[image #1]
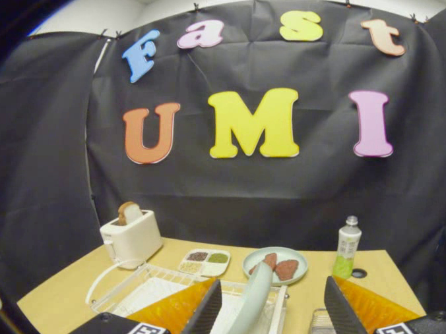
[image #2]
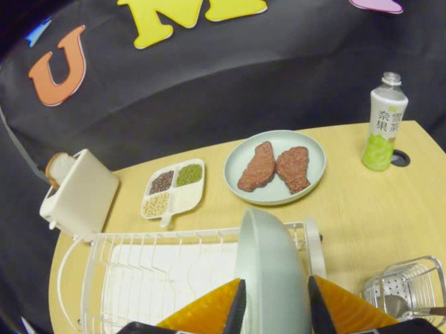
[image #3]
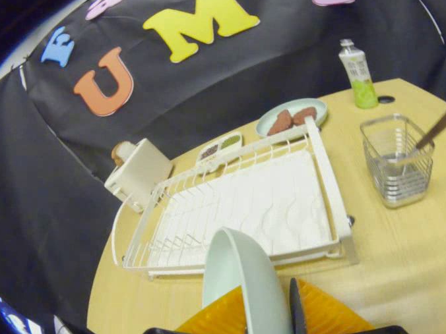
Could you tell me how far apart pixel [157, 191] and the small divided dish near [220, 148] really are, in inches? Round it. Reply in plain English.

The distance from pixel [157, 191] to the small divided dish near [220, 148] is 10 inches.

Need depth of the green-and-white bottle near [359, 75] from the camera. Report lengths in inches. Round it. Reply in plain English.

The green-and-white bottle near [359, 75] sits 14 inches from the camera.

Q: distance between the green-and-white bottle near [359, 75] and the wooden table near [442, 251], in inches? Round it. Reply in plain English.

A straight line from the green-and-white bottle near [359, 75] to the wooden table near [442, 251] would be 17 inches long.

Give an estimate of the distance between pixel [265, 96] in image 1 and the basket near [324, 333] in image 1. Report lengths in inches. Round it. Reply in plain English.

The real-world distance between pixel [265, 96] in image 1 and the basket near [324, 333] in image 1 is approximately 33 inches.

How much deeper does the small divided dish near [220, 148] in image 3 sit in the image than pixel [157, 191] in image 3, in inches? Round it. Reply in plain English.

With pixel [157, 191] in image 3 set to zero depth, the small divided dish near [220, 148] in image 3 sits at 6 inches.

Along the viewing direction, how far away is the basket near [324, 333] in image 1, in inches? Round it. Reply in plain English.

The camera sees the basket near [324, 333] in image 1 at a depth of 8 inches.

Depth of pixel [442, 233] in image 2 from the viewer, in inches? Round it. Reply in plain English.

The depth of pixel [442, 233] in image 2 is 7 inches.

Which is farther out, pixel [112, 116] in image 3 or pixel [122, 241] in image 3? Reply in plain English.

Of pixel [112, 116] in image 3 and pixel [122, 241] in image 3, the more distant from the viewpoint is pixel [112, 116] in image 3.

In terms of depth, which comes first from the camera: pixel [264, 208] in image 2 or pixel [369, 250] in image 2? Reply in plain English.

Of pixel [264, 208] in image 2 and pixel [369, 250] in image 2, the lower depth value goes to pixel [369, 250] in image 2.

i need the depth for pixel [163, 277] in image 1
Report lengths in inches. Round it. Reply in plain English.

Looking through the camera, pixel [163, 277] in image 1 is about 20 inches away.

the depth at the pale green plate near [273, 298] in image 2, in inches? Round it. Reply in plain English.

From the lens, the pale green plate near [273, 298] in image 2 is about 3 inches away.

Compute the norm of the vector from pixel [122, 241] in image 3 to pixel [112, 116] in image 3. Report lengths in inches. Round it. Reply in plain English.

Taking depth into account, pixel [122, 241] in image 3 and pixel [112, 116] in image 3 are 23 inches apart.

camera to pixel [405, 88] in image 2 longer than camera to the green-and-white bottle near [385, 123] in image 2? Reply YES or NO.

YES.

